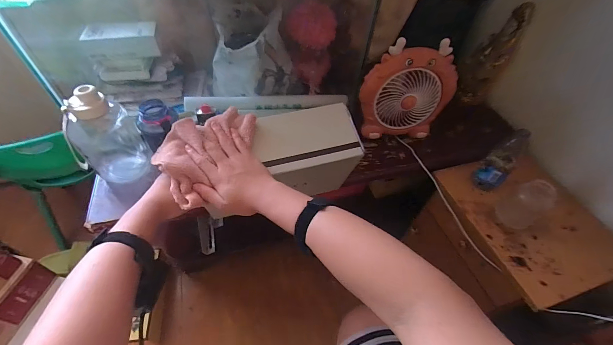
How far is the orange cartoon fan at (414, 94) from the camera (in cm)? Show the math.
Opposite edges: (403, 37), (403, 135)
Real size ≈ 25.8 cm
Size in the image = 135 - 37 = 98 px
Focal length ≈ 280 px
Depth = focal length × real size / size in the image = 280 × 25.8 / 98 = 73.7 cm
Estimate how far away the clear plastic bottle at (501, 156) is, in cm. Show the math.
Opposite edges: (526, 129), (479, 188)
Real size ≈ 19.9 cm
Size in the image = √((526 - 479)² + (188 - 129)²) = 75 px
Depth = focal length × real size / size in the image = 280 × 19.9 / 75 = 74.3 cm
